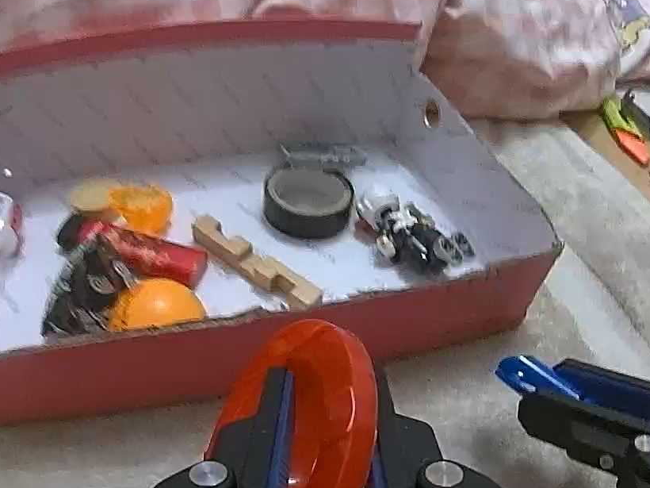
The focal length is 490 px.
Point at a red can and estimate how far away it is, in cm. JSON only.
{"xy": [152, 254], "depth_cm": 22.0}
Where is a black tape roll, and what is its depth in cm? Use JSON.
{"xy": [307, 198], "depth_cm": 25.4}
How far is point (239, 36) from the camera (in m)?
0.248
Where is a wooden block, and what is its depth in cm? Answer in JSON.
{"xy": [255, 262], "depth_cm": 23.0}
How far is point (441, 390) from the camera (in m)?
0.201
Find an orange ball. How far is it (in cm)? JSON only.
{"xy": [156, 305], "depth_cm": 16.9}
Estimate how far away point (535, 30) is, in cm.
33.0
